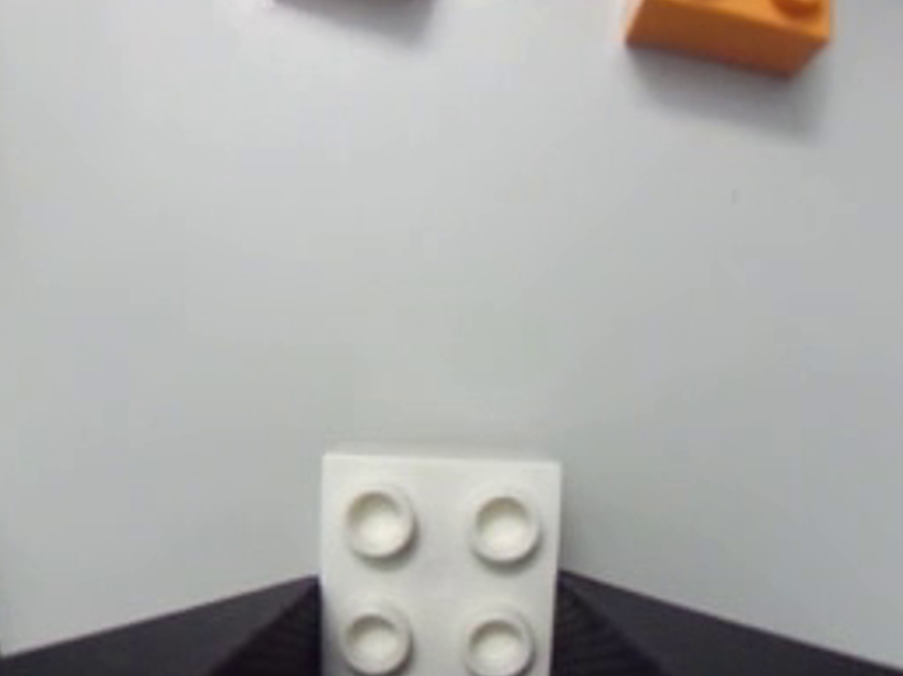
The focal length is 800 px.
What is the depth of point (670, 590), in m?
0.12
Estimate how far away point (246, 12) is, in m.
0.13
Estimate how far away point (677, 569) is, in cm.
12.5
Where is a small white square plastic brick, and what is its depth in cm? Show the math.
Location: (439, 572)
Opposite edges: (321, 568), (556, 575)
Size in pixels = sqrt((556 - 321)**2 + (575 - 568)**2) = 235 px
Real size ~ 3.4 cm
Distance from the camera = focal length * real size / size in pixels = 800 * 3.4 / 235 = 11.6 cm
